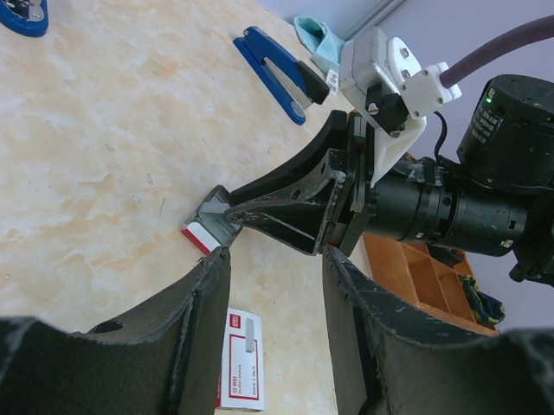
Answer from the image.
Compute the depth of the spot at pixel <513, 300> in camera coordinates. Around 72.5 cm.
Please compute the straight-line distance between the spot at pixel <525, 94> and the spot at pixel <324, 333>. Around 26.1 cm.
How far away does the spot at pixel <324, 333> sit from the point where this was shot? Around 36.5 cm.
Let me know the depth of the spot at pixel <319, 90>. Around 51.5 cm.
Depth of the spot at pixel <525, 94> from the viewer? Around 20.6 cm.
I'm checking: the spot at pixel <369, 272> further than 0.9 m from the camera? No.
